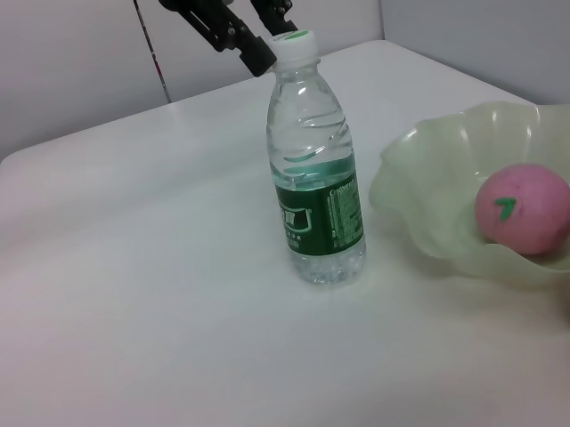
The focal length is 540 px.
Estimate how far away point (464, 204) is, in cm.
45.3
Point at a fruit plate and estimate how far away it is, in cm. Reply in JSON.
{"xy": [436, 166], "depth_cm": 46.6}
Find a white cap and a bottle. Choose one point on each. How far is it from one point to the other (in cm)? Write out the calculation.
White cap: pixel (296, 49), depth: about 34.3 cm
Bottle: pixel (309, 141), depth: about 36.9 cm
Difference in the image plane: about 5.6 cm
Depth difference = 36.9 - 34.3 = 2.6 cm
Distance = sqrt(difference in the image plane^2 + depth difference^2) = sqrt(5.6^2 + 2.6^2) = 6.2 cm
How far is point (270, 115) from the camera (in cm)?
37.6
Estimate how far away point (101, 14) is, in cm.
75.1
